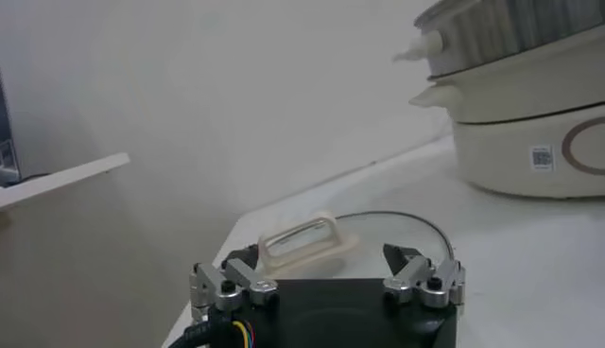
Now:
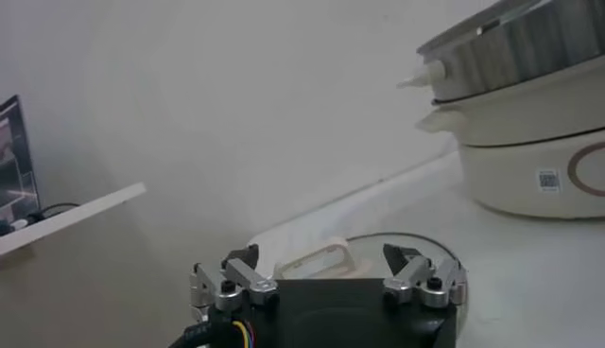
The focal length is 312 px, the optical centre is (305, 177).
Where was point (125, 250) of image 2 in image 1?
[111, 225]
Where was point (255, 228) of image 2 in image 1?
[246, 207]
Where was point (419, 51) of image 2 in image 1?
[416, 23]
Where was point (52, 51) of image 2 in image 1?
[34, 14]
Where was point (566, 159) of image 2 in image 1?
[561, 135]
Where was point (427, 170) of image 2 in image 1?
[420, 153]
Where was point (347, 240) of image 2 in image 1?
[336, 218]
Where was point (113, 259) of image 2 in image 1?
[99, 234]
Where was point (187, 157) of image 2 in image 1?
[176, 132]
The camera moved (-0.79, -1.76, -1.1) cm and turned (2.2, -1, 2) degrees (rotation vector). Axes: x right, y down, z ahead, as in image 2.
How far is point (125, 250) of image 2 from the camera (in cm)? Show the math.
In image 1: (111, 225)
Lens distortion: small
Corrected for the turn = (111, 225) rotated by (-2.2, 1, -2) degrees = (119, 243)
Shift in y = 243 - 250 = -7 px, too small to triangulate
Estimated depth ~ 75.2 cm
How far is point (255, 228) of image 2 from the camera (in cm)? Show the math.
In image 1: (246, 207)
Lens distortion: small
Corrected for the turn = (246, 207) rotated by (-2.2, 1, -2) degrees = (253, 221)
Shift in y = 221 - 228 = -7 px, too small to triangulate
Estimated depth ~ 73.4 cm
